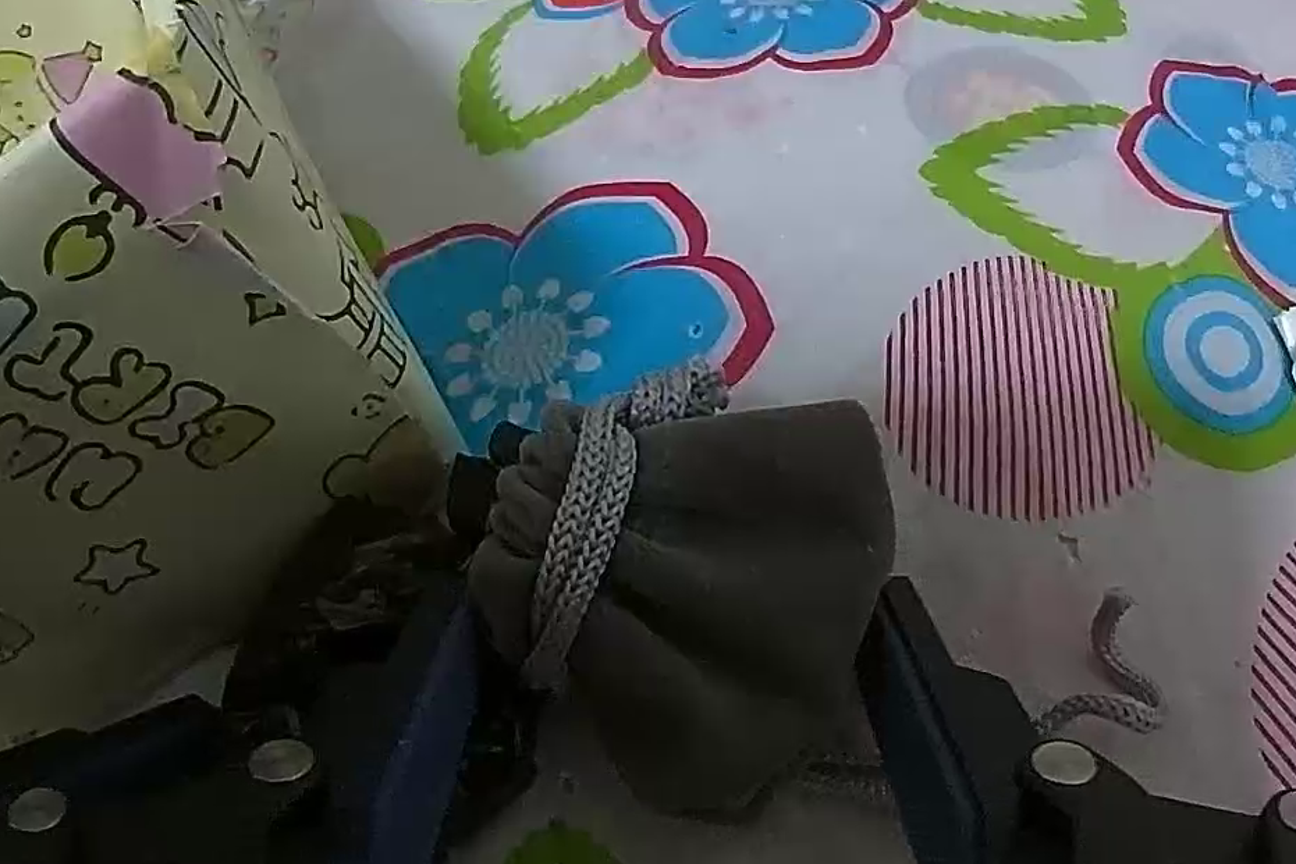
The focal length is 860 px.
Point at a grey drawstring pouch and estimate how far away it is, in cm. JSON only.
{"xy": [706, 647], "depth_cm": 10.2}
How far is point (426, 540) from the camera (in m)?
0.123
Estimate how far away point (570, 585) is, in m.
0.101
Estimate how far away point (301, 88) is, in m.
0.233
